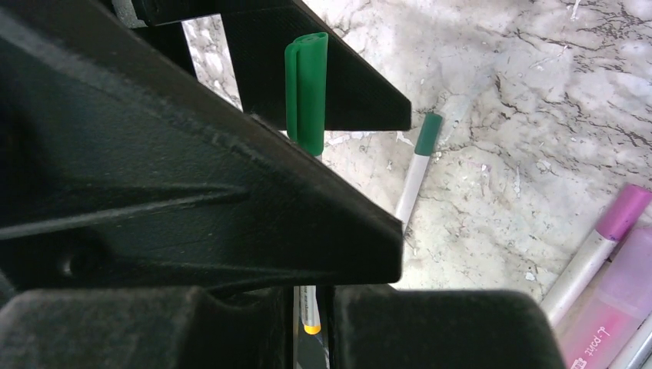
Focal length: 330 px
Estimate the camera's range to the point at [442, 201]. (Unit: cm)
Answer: Around 25.0 cm.
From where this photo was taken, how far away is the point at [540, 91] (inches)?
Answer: Somewhere near 7.8 in.
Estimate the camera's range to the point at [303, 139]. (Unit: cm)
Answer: Roughly 12.0 cm.
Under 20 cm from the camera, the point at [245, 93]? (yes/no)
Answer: Yes.
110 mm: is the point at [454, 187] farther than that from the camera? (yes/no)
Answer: Yes.
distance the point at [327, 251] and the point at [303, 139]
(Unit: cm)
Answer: approx 6.2 cm
